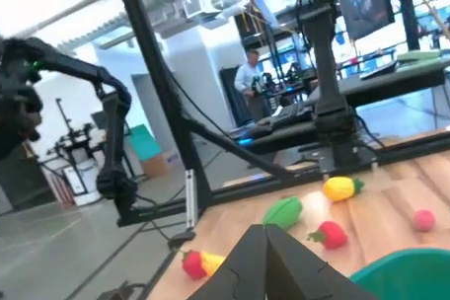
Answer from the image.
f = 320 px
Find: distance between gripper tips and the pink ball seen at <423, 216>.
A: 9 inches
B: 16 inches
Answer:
B
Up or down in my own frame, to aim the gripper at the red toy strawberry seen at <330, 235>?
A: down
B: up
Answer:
A
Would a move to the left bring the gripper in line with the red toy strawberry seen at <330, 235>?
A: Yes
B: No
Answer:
B
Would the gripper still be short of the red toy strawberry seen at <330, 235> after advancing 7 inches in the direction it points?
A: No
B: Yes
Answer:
B
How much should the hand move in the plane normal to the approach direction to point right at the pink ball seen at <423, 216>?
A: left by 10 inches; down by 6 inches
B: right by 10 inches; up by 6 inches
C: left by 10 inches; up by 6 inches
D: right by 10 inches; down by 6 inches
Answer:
D
